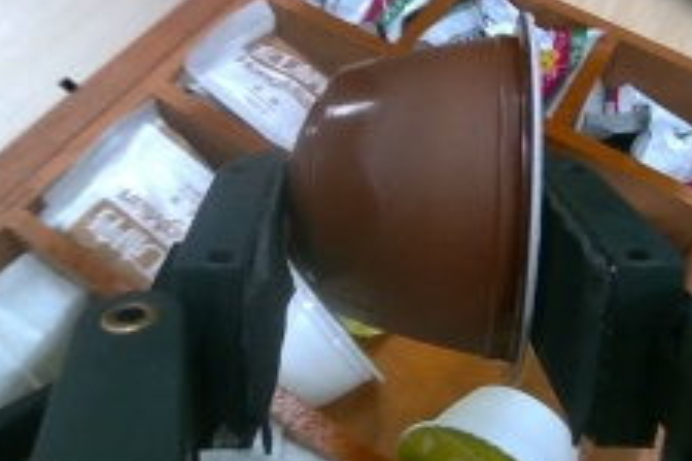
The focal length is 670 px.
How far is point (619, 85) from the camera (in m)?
0.273
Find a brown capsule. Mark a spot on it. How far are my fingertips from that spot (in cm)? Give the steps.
Where the fingertips would meet: pixel (394, 205), depth ≈ 11.4 cm
Brown capsule: pixel (424, 196), depth ≈ 8.7 cm
Forward = object depth − fingertip depth = 8.7 − 11.4 = -2.7 cm
Right of the fingertips ≈ 0.2 cm
Down from the fingertips ≈ -0.3 cm
Distance = √(forward² + right² + down²) = √((-2.7)² + 0.2² + (-0.3)²) = 2.7 cm
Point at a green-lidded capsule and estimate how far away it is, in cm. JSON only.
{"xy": [486, 450], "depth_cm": 17.2}
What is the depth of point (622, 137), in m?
0.237
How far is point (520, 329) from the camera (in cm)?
8.6
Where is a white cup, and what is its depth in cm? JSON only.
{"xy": [319, 351], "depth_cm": 18.6}
